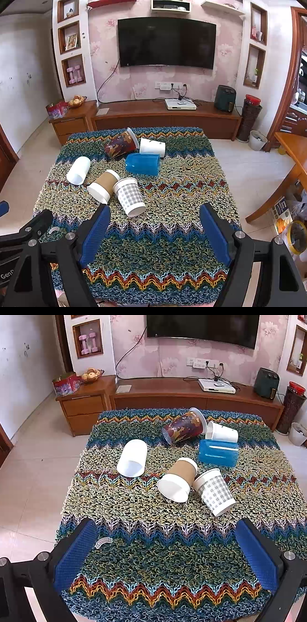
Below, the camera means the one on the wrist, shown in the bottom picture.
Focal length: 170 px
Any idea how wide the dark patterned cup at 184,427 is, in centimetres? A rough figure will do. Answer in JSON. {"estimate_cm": 7}
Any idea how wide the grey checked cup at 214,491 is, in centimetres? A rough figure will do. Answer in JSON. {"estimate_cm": 6}
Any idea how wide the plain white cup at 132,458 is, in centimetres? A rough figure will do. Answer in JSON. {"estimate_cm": 6}
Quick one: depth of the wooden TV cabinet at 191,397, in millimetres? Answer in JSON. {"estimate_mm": 1345}
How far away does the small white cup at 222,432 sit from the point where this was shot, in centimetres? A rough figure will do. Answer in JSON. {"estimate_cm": 44}
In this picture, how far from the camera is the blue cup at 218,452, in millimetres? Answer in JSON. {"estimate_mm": 407}
